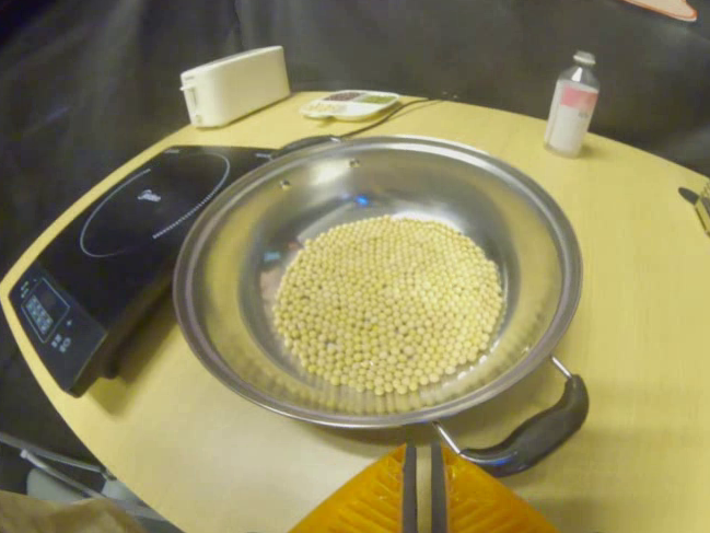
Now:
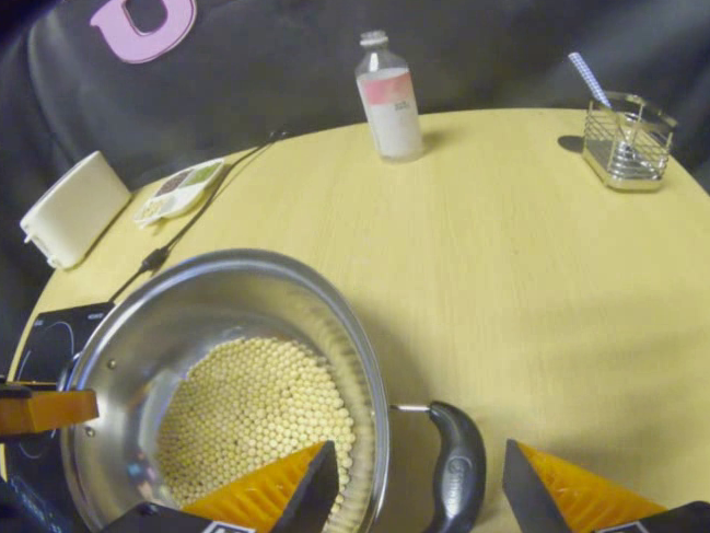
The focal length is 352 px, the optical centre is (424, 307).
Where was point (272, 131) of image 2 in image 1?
[445, 92]
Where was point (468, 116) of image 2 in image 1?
[615, 145]
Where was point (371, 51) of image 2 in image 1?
[578, 66]
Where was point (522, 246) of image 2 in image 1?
[641, 244]
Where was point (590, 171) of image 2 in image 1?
[697, 219]
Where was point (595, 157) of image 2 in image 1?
[705, 209]
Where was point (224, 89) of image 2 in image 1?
[424, 41]
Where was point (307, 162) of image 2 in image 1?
[479, 128]
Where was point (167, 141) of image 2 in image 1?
[346, 63]
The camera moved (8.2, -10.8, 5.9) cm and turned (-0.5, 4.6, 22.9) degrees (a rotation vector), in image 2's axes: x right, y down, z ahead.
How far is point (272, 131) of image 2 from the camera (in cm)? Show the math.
Match in image 1: (445, 92)
Lens distortion: too large to triangulate
Estimated depth ≈ 53.8 cm
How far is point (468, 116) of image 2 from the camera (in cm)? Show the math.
Match in image 1: (615, 145)
Lens distortion: too large to triangulate
Estimated depth ≈ 49.5 cm
